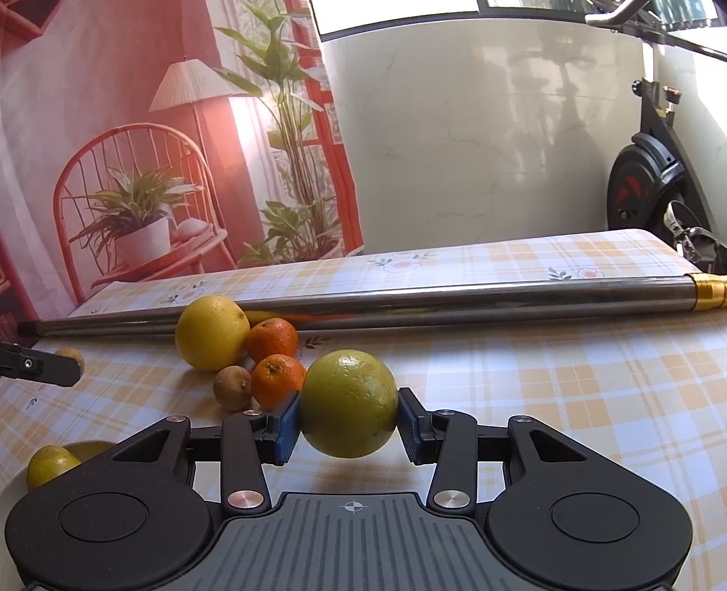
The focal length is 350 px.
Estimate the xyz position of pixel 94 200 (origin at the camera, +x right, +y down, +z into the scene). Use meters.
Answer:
(-0.589, -0.222, 0.585)

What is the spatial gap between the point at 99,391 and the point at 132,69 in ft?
2.48

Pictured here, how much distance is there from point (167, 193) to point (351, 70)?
0.81 m

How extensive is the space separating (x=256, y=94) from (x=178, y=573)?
1.04 metres

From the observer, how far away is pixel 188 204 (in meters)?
0.77

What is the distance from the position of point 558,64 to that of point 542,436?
1.41 m

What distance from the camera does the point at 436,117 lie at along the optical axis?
1138mm

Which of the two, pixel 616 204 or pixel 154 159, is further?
pixel 616 204

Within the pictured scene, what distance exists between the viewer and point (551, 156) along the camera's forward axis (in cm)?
111.2

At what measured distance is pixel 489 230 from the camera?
129.8 cm

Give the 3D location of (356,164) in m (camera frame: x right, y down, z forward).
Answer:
(-0.022, -0.495, 1.259)

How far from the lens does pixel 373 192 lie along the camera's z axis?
4.269 feet

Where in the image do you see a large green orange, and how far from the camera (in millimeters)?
[349,403], 116 millimeters

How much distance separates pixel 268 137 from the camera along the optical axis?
0.90 metres

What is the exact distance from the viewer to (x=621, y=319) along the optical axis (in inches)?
8.09

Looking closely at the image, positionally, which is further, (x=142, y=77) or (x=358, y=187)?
(x=358, y=187)

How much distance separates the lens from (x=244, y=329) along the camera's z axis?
24.5 centimetres

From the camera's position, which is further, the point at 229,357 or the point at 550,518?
the point at 229,357
